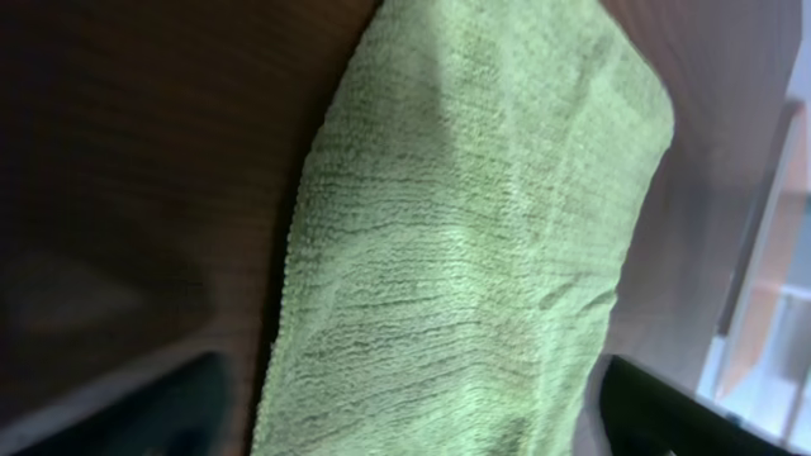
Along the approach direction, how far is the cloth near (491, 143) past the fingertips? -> About 0.088 m along the axis.
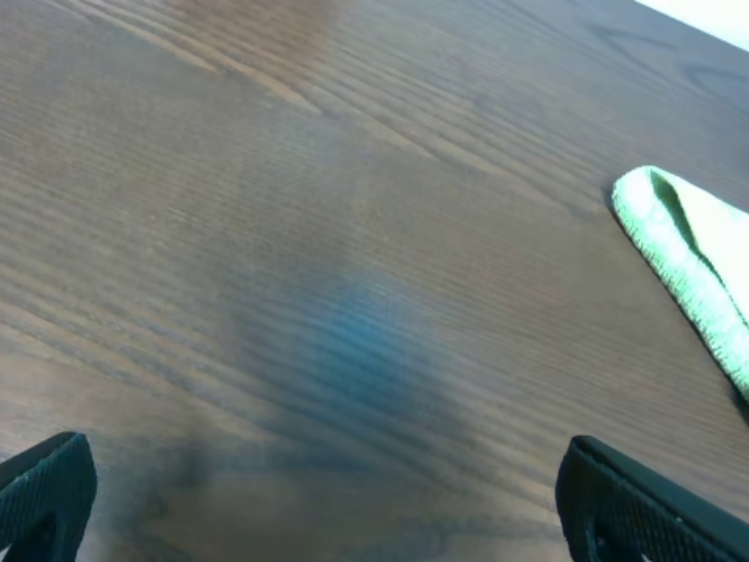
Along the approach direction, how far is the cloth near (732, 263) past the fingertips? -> About 0.210 m along the axis.
